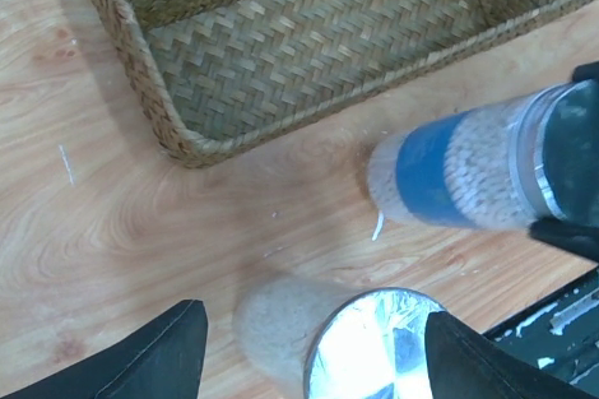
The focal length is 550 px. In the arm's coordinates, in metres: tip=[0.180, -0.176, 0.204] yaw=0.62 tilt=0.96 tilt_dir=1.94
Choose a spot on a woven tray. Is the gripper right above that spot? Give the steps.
Woven tray: at (263, 36)
Where the gripper would land: (209, 290)
Offset right in the image ~ 0.028 m
Offset up in the image ~ 0.158 m
Image right, in the arm's axes = (cos(yaw), sin(yaw)) = (cos(0.62), sin(0.62)) = (0.814, 0.581)
Image up, in the arm's axes = (-sin(yaw), cos(yaw)) = (-0.581, 0.814)
Move = offset right * image right + offset up * image up = 0.028 * (0.814, 0.581) + 0.158 * (-0.581, 0.814) = (-0.069, 0.145) m
New position = tip + move = (0.180, -0.176) + (-0.069, 0.145) = (0.111, -0.031) m
Distance to move = sqrt((-0.069)**2 + 0.145**2) = 0.161 m
Lined up (within 0.02 m)? 0.161 >= 0.02, so no
